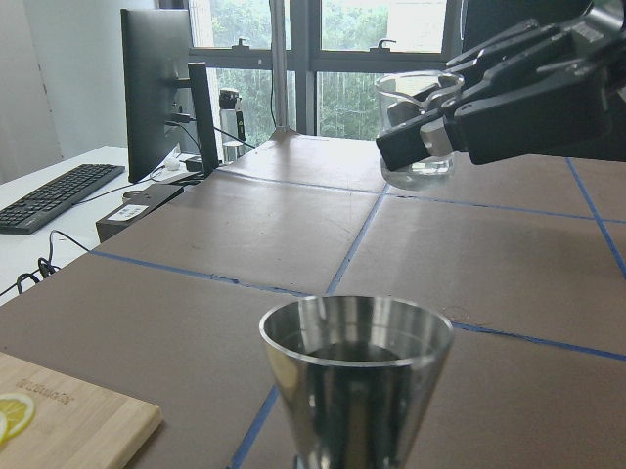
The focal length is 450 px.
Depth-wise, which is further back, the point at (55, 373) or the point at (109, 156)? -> the point at (109, 156)
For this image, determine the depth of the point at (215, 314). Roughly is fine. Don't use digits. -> fifty-eight centimetres
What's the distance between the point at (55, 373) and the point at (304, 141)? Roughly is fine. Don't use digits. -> ninety-eight centimetres
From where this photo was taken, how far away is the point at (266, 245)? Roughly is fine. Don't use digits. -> seventy-five centimetres
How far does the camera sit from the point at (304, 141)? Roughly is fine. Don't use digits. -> one hundred thirty-two centimetres
